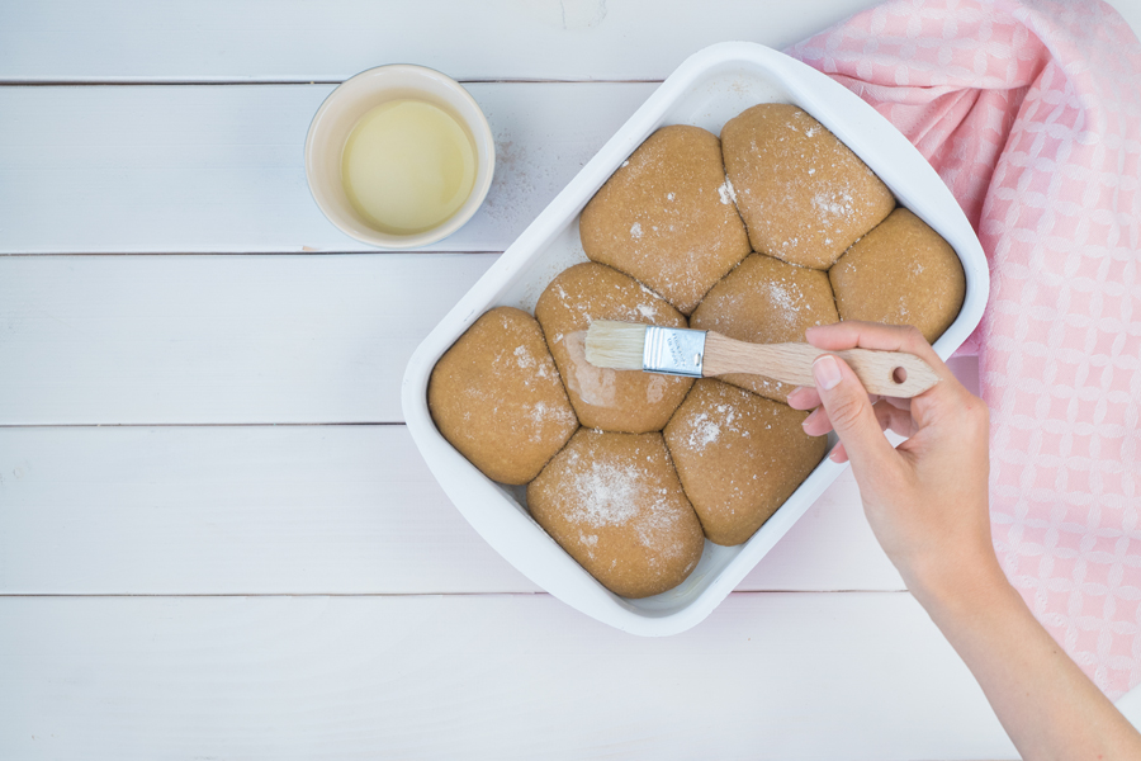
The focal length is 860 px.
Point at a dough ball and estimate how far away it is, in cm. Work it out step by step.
Position in the image: (668, 216)
Edge pixels: (663, 294), (678, 124)
Size in the image = √((678 − 663)² + (294 − 124)²) = 171 px
Real size ≈ 9.1 cm
Distance from the camera = focal length × real size ÷ size in the image = 860 × 9.1 ÷ 171 = 45.8 cm
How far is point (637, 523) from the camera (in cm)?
46.1
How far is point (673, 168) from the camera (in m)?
0.460
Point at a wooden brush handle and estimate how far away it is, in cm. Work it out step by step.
Position in the image: (804, 359)
Edge pixels: (705, 354), (938, 377)
Size in the image = √((938 − 705)² + (377 − 354)²) = 234 px
Real size ≈ 11.0 cm
Distance from the camera = focal length × real size ÷ size in the image = 860 × 11.0 ÷ 234 = 40.4 cm
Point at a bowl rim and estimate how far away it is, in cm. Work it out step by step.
Position in the image: (477, 135)
Edge pixels: (322, 104), (482, 201)
Size in the image = √((482 − 322)² + (201 − 104)²) = 187 px
Real size ≈ 10.3 cm
Distance from the camera = focal length × real size ÷ size in the image = 860 × 10.3 ÷ 187 = 47.4 cm
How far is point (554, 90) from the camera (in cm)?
54.7
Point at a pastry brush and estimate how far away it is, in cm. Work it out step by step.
Position in the image: (743, 358)
Edge pixels: (586, 340), (938, 378)
Size in the image = √((938 − 586)² + (378 − 340)²) = 354 px
Real size ≈ 17.2 cm
Distance from the camera = focal length × real size ÷ size in the image = 860 × 17.2 ÷ 354 = 41.8 cm
